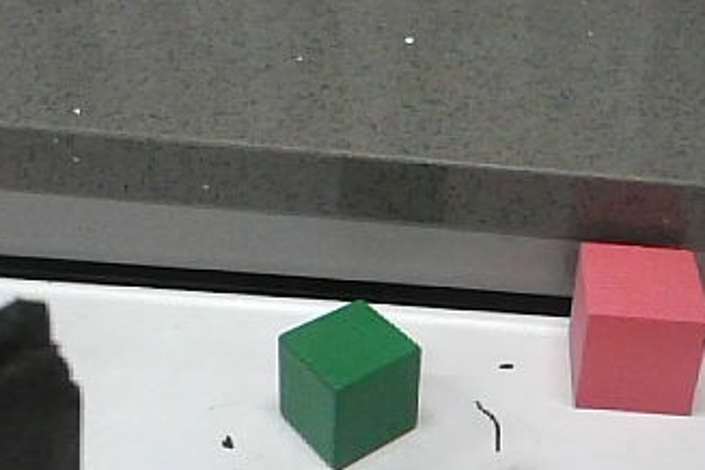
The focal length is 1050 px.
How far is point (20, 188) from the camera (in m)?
0.559
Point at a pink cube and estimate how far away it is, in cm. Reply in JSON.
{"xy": [641, 311], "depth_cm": 50.2}
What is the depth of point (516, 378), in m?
0.543
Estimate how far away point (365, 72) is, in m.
0.626
